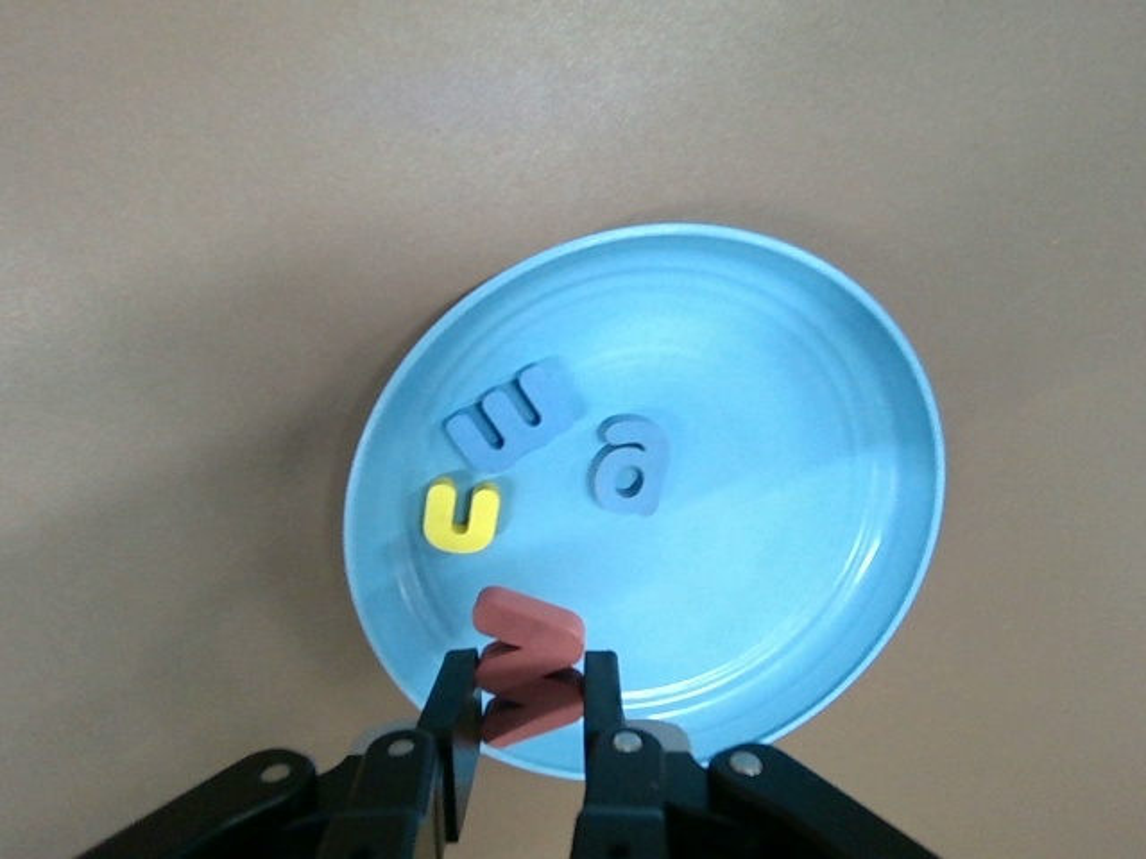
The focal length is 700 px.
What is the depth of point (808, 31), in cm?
20.5
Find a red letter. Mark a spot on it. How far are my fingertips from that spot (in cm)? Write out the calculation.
Where the fingertips would meet: pixel (531, 684), depth ≈ 16.4 cm
Red letter: pixel (530, 666), depth ≈ 14.8 cm
Forward = object depth − fingertip depth = 14.8 − 16.4 = -1.6 cm
Right of the fingertips ≈ 0.1 cm
Down from the fingertips ≈ -1.0 cm
Straight-line distance = √(forward² + right² + down²) = √((-1.6)² + 0.1² + (-1.0)²) = 1.9 cm
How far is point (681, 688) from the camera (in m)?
0.267
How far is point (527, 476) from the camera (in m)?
0.233
